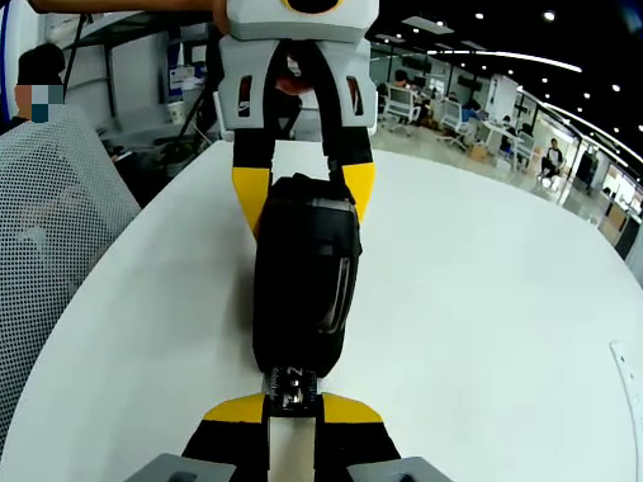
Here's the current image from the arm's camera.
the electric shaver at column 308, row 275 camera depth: 11.1 cm
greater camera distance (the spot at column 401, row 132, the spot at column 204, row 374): the spot at column 401, row 132
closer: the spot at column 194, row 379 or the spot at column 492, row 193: the spot at column 194, row 379
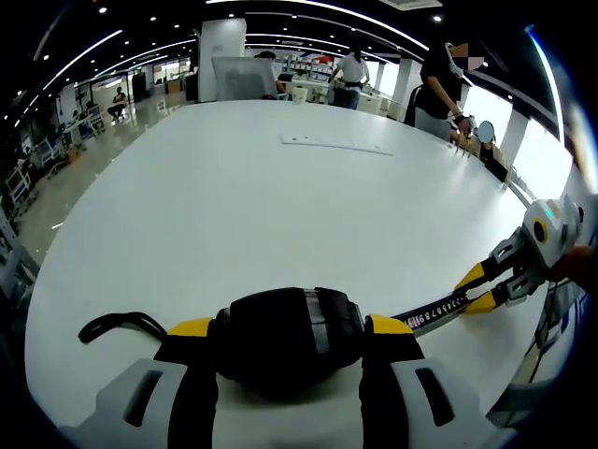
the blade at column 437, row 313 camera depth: 15.7 cm
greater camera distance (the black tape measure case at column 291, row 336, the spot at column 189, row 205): the spot at column 189, row 205
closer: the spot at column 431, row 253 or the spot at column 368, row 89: the spot at column 431, row 253
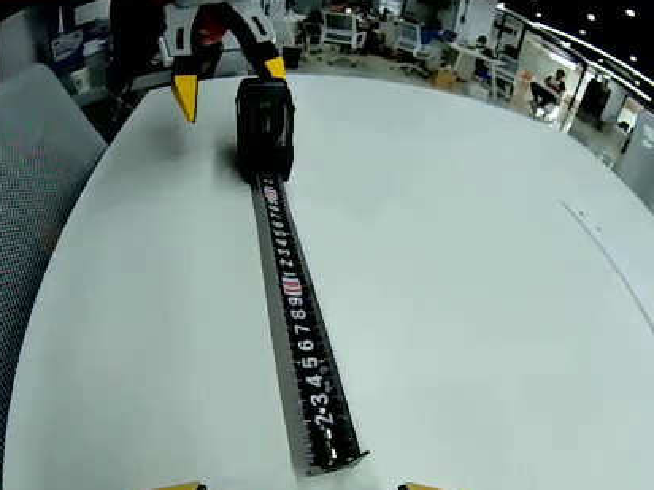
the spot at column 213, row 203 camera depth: 25.5 cm
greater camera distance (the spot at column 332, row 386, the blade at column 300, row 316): the blade at column 300, row 316
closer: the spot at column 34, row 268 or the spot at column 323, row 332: the spot at column 323, row 332
